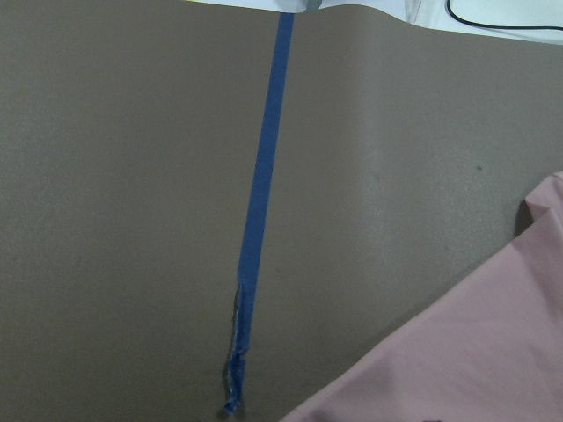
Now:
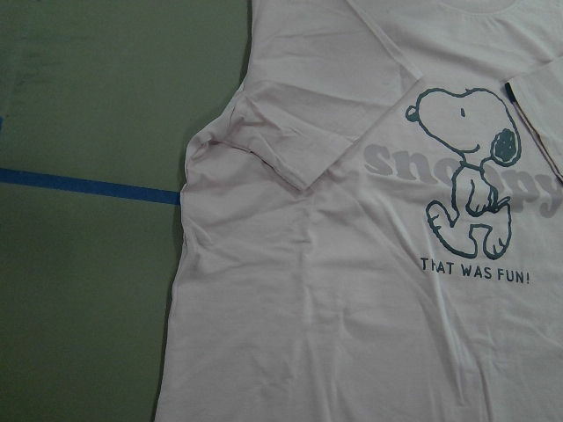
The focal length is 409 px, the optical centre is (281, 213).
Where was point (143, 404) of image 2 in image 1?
out of view
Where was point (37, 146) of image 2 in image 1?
out of view
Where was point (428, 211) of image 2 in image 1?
out of view
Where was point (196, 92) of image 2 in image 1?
out of view
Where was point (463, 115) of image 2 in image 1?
out of view
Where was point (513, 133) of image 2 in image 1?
out of view
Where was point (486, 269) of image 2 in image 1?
out of view
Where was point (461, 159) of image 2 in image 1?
out of view
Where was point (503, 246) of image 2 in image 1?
out of view
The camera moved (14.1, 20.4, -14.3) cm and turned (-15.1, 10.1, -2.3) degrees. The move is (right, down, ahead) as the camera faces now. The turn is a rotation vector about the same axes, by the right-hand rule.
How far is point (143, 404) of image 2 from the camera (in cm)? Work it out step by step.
Same point in image 1: out of view, so can't triangulate
Depth ≈ 27.3 cm
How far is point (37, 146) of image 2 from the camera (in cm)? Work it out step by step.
Same point in image 1: out of view, so can't triangulate
Depth ≈ 29.5 cm
